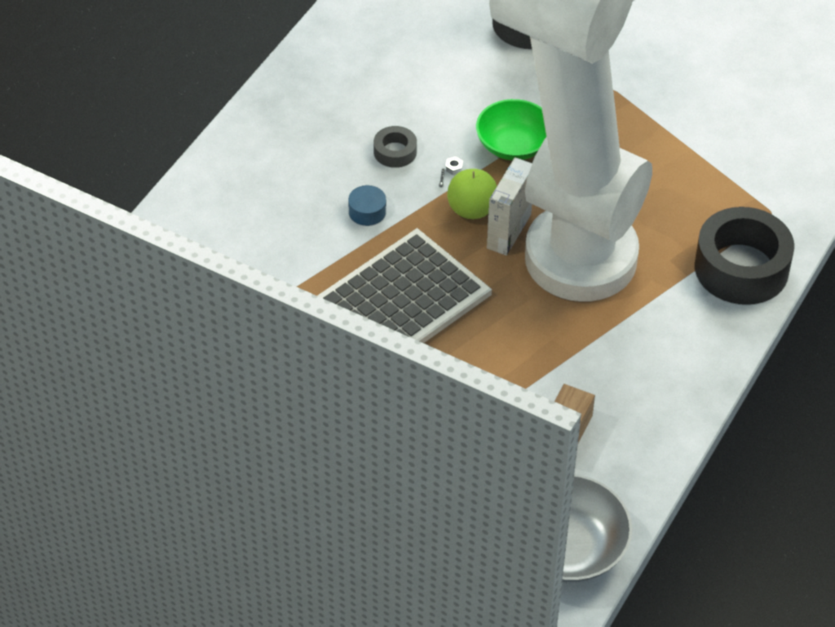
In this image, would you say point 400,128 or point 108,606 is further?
point 400,128

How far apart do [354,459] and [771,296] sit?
793 millimetres

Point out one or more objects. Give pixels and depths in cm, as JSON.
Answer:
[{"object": "cylinder", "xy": [367, 205], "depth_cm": 269.9}]

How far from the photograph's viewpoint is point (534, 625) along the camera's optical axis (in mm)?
2064

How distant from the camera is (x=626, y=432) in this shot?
8.252ft

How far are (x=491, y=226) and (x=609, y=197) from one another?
0.637 ft

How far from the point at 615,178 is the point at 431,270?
26.4cm

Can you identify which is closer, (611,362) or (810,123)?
(611,362)

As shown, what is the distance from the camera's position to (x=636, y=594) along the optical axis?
3.102m

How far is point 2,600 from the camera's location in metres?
2.648

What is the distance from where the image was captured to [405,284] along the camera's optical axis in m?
2.628

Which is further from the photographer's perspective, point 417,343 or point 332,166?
point 332,166

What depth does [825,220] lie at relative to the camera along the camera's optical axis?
8.940ft

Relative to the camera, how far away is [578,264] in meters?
2.625

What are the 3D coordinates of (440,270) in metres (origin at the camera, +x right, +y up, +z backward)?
(0.028, 0.051, -2.646)

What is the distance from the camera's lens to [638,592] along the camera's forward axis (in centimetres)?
310.4

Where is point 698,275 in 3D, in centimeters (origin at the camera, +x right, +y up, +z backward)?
(33.4, 4.5, -265.6)

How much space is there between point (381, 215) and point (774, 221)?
1.544ft
